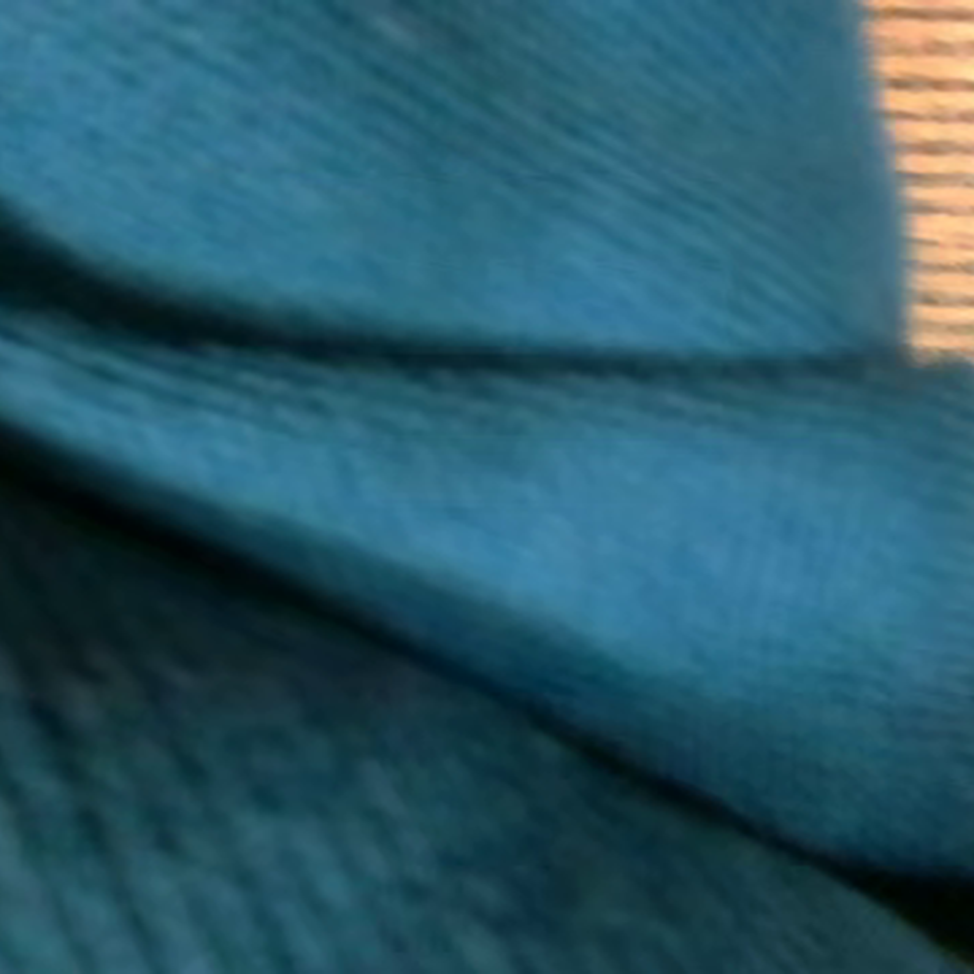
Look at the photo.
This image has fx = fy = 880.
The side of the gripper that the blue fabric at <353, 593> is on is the left.
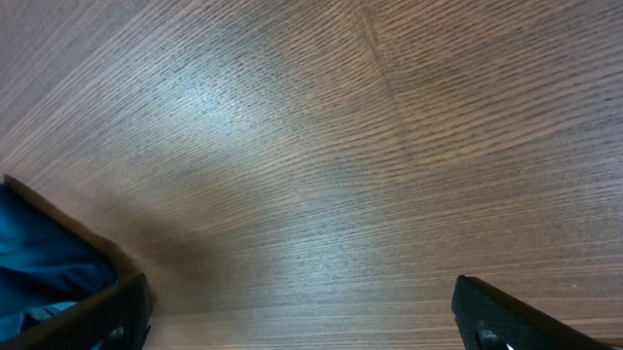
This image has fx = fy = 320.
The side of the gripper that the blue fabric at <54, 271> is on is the left.
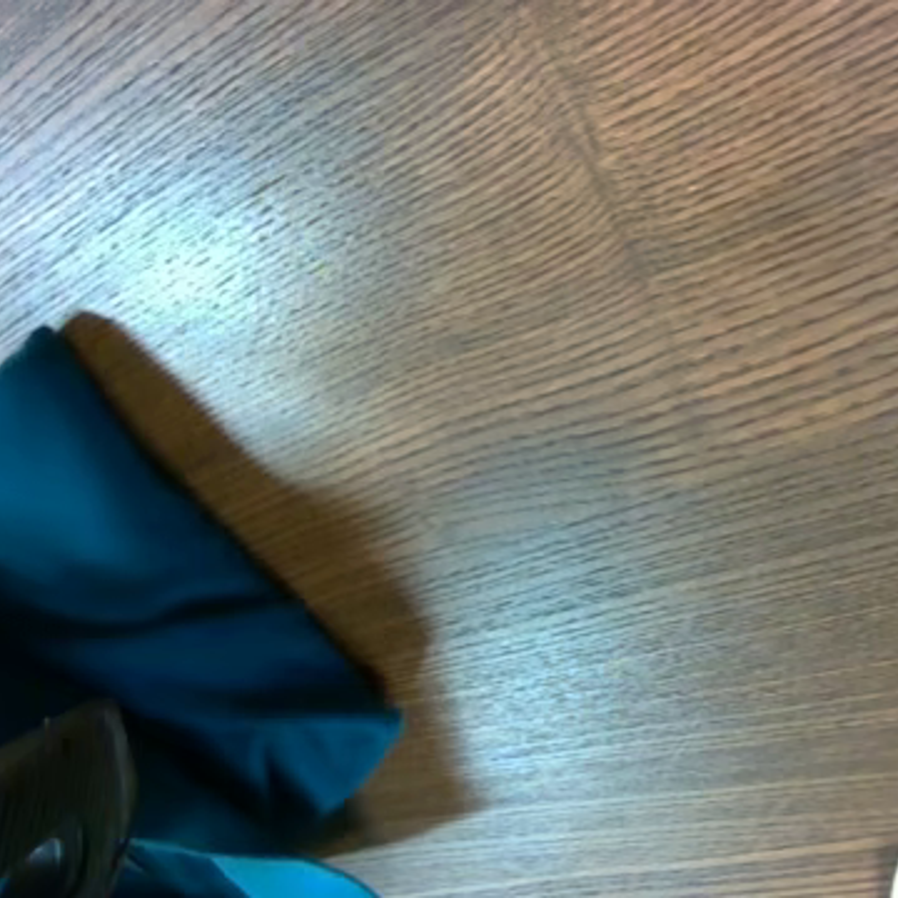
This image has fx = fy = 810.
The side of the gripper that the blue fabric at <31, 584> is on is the left.
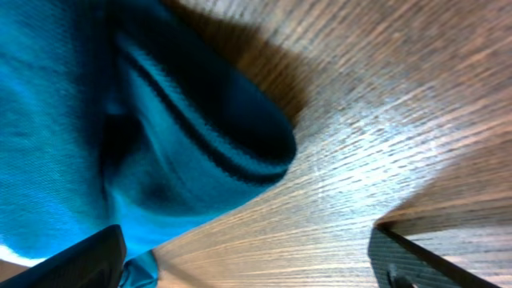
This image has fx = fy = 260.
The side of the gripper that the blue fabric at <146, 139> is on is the left.
